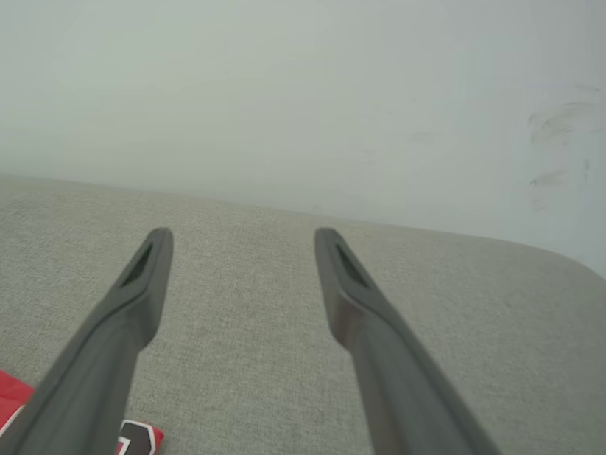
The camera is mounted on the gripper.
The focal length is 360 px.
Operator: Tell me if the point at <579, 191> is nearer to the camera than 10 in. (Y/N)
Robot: N.
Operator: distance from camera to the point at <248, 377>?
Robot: About 9.7 in.
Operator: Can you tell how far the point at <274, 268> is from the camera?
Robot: About 13.8 in.
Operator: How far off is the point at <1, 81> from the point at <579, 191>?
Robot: About 40.6 in.
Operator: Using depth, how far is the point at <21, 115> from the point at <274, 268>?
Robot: About 24.9 in.
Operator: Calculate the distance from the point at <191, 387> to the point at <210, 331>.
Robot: About 1.9 in.
